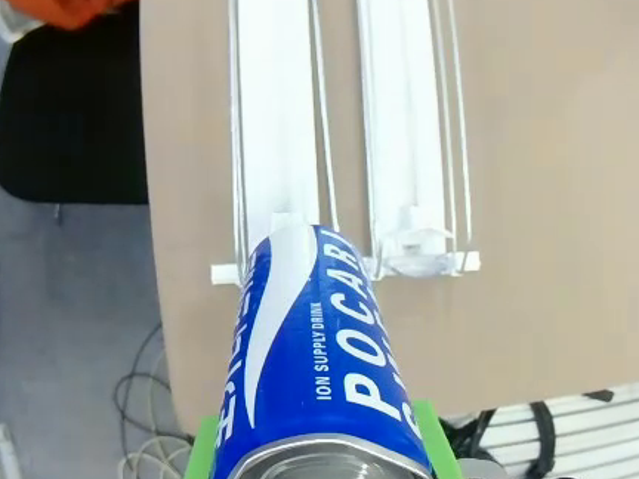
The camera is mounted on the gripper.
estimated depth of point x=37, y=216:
1.395 metres
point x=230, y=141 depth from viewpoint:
0.487 metres
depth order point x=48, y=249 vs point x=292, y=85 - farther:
Point x=48, y=249
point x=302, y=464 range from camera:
0.101 metres
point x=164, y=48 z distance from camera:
0.483 metres
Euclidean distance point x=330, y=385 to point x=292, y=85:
0.408 metres
